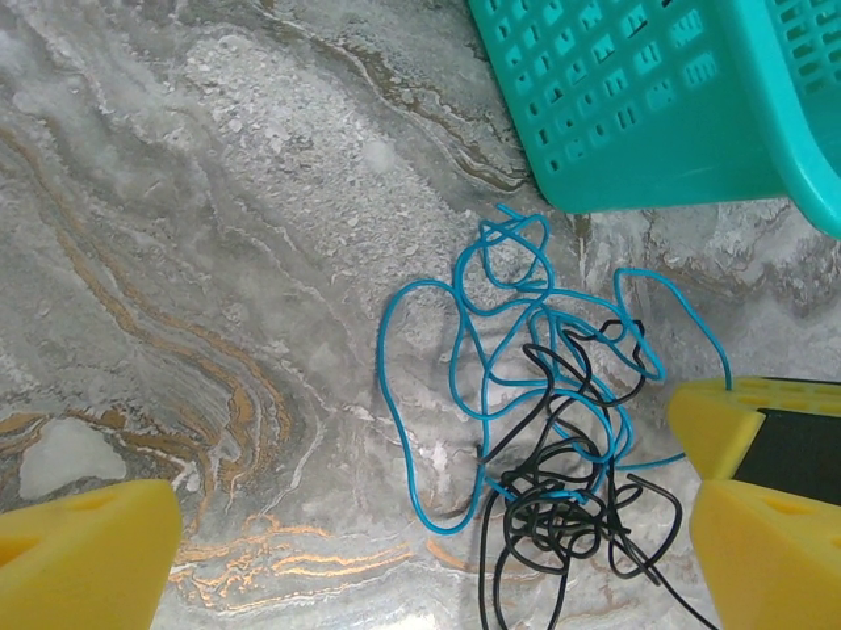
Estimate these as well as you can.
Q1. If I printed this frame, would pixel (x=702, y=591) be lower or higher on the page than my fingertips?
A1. Lower.

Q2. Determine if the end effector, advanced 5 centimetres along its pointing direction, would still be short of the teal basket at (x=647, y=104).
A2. Yep.

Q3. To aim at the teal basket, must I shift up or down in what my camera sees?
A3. Up.

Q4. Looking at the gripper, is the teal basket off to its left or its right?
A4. Right.

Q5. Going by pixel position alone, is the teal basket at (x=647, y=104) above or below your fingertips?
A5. Above.

